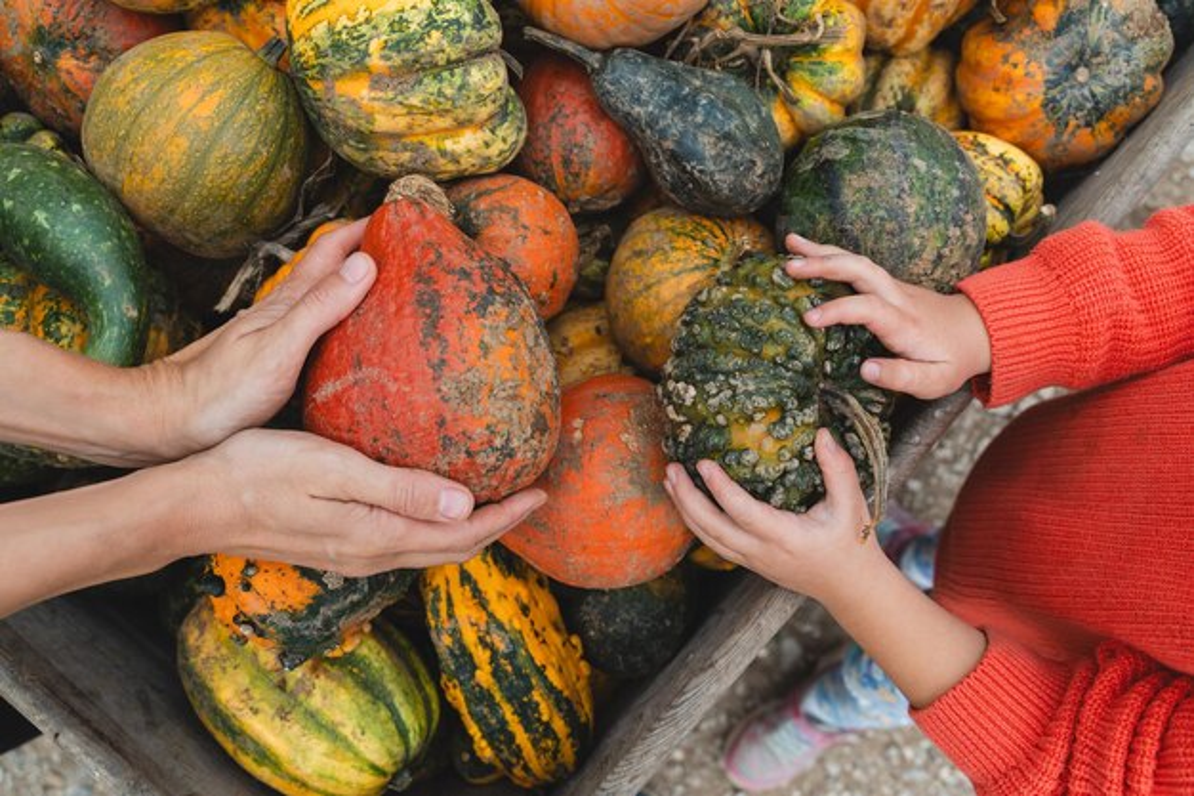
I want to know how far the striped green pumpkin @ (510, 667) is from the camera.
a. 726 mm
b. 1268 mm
a
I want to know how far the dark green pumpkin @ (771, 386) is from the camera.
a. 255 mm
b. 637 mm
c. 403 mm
b
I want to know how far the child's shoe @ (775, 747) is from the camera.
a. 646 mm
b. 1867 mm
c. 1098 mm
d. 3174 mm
c
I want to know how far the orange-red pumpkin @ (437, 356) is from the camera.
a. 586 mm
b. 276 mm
a
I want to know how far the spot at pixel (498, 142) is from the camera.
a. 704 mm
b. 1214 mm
a
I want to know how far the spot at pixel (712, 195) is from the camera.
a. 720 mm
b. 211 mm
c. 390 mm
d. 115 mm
a
